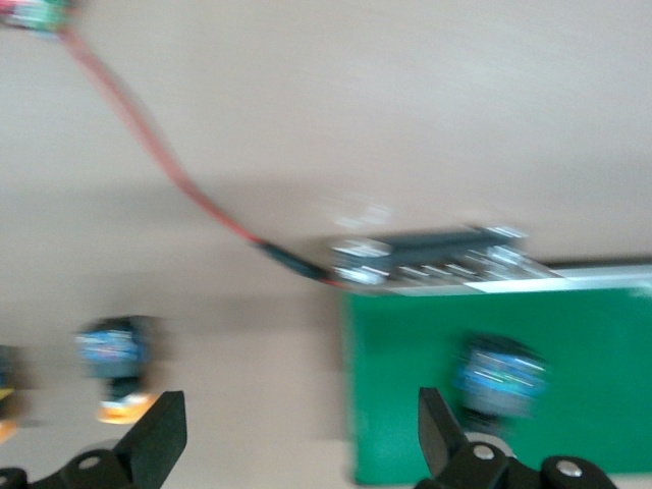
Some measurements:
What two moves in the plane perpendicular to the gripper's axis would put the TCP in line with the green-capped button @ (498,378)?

right 12.0 cm, down 2.9 cm

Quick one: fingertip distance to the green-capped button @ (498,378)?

around 15.1 cm

